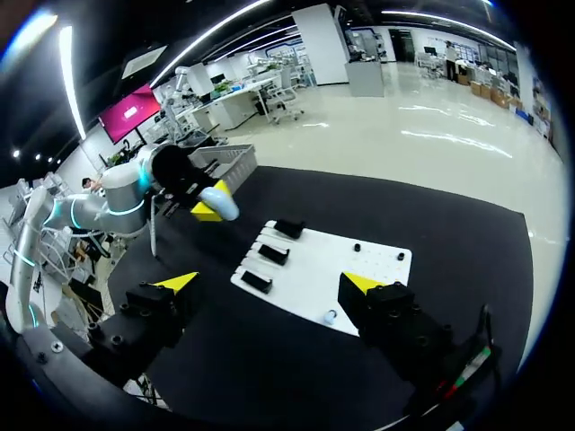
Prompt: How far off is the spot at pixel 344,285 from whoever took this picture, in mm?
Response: 97 millimeters

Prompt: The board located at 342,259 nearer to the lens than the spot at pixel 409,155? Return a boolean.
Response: true

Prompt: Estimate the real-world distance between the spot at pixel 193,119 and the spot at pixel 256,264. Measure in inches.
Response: 171.0 inches

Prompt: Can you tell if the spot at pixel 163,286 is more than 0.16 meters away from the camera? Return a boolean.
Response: false

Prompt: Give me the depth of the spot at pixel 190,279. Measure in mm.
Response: 89 millimeters

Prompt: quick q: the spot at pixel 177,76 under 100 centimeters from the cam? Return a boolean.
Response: false

